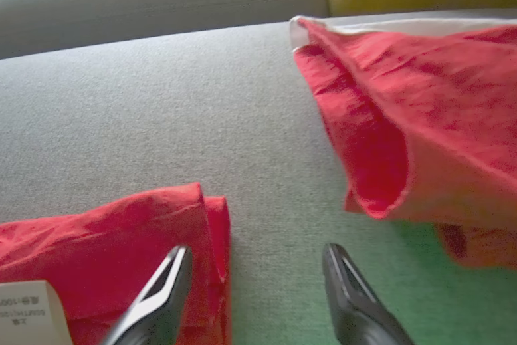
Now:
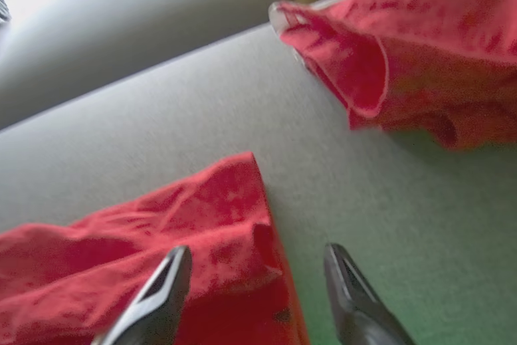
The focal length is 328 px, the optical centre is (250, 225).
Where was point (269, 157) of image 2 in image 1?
[245, 203]
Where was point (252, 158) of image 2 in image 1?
[221, 210]
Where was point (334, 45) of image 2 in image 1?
[351, 101]
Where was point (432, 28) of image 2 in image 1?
[476, 120]
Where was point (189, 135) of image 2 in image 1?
[162, 143]
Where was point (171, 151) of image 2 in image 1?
[138, 158]
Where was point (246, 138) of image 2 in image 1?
[227, 168]
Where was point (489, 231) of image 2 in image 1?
out of view
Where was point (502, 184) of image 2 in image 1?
[499, 317]
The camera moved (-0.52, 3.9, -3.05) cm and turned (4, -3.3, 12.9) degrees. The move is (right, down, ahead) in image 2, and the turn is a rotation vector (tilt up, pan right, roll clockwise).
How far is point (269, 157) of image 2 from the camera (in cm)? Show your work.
Same point in image 1: (245, 203)
Lens distortion: small
With the camera's turn undone = (245, 203) rotated by (-4, 3.3, -12.9) degrees = (262, 225)
Parallax in y = 225 - 157 = 68 px
Pixels from centre = 225 - 225 = 0 px
Depth = (focal length * move down - pixels from centre * move ahead) / parallax = (328 * 3.9 - 0 * (-3.05)) / 68 = (1279.2 - 0) / 68 = 1279.2 / 68 = 18.8 cm
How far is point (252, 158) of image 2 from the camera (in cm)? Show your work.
Same point in image 1: (221, 210)
Lens distortion: small
With the camera's turn undone = (221, 210) rotated by (-4, 3.3, -12.9) degrees = (240, 237)
Parallax in y = 237 - 158 = 79 px
Pixels from centre = 237 - 225 = 12 px
Depth = (focal length * move down - pixels from centre * move ahead) / parallax = (328 * 3.9 - 12 * (-3.05)) / 79 = (1279.2 - (-36.6)) / 79 = 1315.8 / 79 = 16.7 cm
